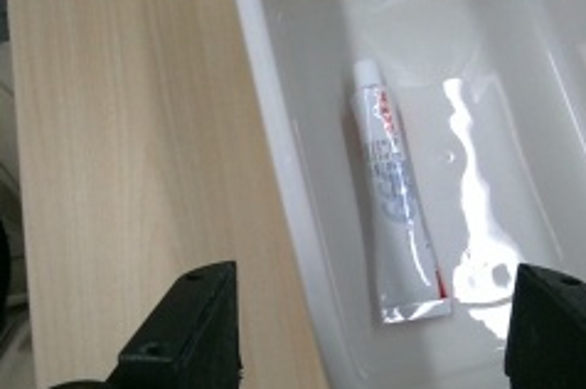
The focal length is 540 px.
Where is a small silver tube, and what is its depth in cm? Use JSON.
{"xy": [397, 220], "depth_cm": 25.8}
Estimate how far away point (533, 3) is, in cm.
31.1
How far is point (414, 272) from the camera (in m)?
0.25
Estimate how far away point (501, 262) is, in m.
0.27
